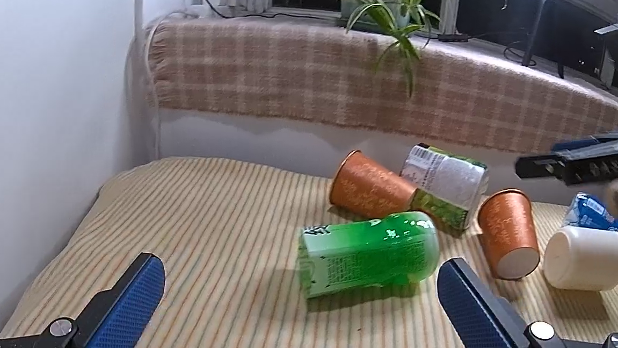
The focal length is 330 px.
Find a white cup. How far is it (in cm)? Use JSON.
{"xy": [575, 260], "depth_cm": 23.9}
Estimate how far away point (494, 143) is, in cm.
45.4
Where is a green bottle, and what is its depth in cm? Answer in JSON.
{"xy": [396, 250], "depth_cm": 25.3}
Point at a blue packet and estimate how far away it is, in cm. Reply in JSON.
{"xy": [581, 206], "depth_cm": 33.3}
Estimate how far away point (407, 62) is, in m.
0.352
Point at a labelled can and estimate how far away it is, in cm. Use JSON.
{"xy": [456, 180], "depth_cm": 33.9}
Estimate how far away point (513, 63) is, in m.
0.444
